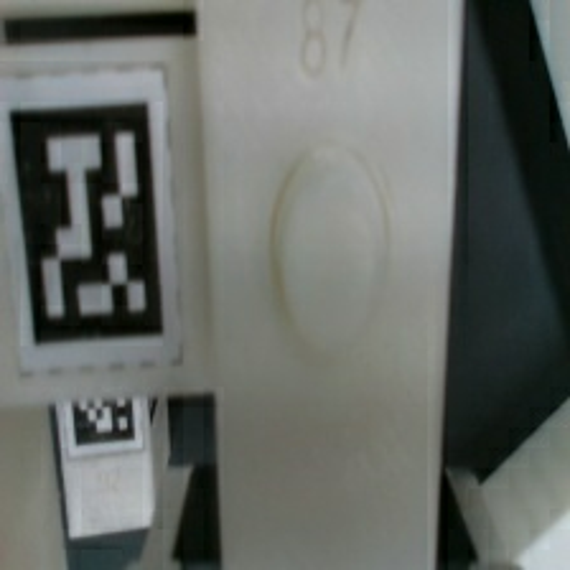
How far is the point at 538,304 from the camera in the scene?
172 millimetres

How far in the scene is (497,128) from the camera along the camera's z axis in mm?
163

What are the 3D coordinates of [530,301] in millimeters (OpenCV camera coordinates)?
(103, 5, 172)

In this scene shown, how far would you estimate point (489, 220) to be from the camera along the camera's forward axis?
168 millimetres

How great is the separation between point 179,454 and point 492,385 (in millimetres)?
139

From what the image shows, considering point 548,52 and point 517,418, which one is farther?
point 517,418

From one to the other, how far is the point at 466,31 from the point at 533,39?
0.088 feet

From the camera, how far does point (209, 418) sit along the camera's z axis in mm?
176

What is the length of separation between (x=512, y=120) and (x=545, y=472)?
8.4cm

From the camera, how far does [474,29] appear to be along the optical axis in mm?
156

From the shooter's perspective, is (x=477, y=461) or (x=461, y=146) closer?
(x=461, y=146)

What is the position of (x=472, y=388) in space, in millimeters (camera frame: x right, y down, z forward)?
(81, 27, 179)

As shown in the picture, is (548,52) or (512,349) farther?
(512,349)

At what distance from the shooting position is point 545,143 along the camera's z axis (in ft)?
0.537

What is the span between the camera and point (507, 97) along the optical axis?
0.161 metres

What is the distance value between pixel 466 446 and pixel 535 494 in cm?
2.8

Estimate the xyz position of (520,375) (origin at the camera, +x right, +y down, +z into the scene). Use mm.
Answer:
(101, 23, 177)

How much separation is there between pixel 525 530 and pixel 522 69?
10.4 cm

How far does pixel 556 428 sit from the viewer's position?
17.7 centimetres

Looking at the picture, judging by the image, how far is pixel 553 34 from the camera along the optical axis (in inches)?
5.99

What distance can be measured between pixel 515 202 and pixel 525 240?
0.034 ft
